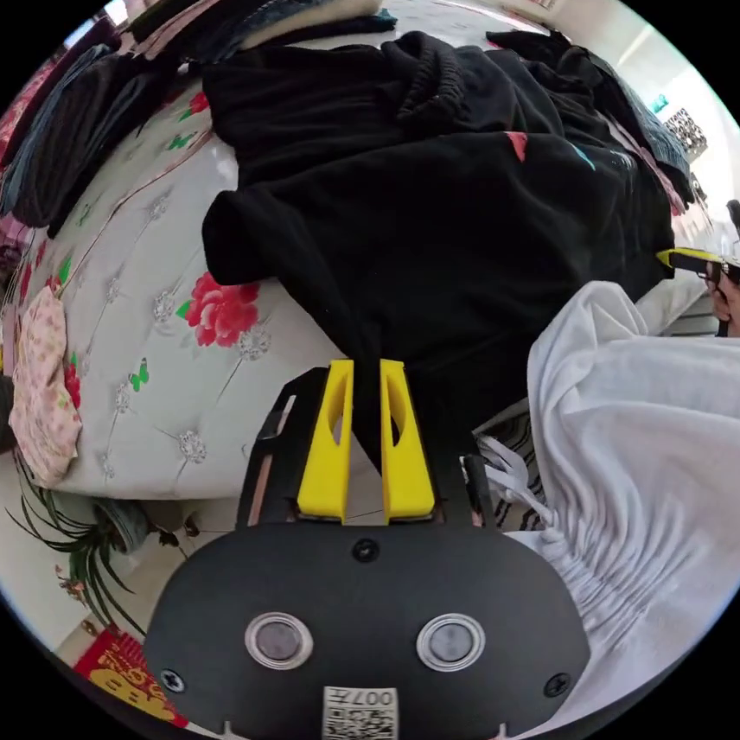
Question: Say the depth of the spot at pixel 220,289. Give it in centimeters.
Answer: From where the picture was taken, the spot at pixel 220,289 is about 21.4 centimeters away.

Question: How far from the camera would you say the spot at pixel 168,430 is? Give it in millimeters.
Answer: The z-distance from the camera to the spot at pixel 168,430 is 212 millimeters.

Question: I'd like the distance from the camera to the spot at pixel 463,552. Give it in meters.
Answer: From where the picture was taken, the spot at pixel 463,552 is about 0.045 meters away.

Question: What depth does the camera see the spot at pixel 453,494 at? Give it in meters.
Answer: Relative to the camera, the spot at pixel 453,494 sits at a depth of 0.065 meters.

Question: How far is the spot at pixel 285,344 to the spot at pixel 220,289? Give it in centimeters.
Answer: The distance of the spot at pixel 285,344 from the spot at pixel 220,289 is about 9.8 centimeters.

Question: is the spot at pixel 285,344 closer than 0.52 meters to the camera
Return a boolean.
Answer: True

